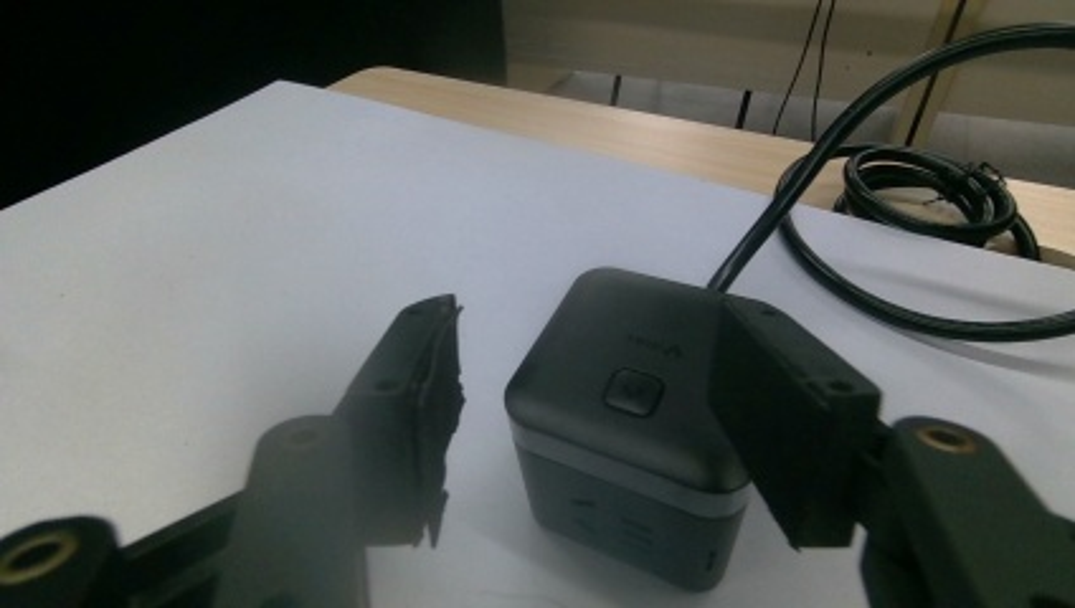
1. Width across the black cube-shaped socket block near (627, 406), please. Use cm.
approx. 4.6 centimeters
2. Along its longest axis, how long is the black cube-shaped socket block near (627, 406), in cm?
approx. 8.2 centimeters
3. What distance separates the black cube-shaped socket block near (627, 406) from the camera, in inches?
approx. 4.9 inches
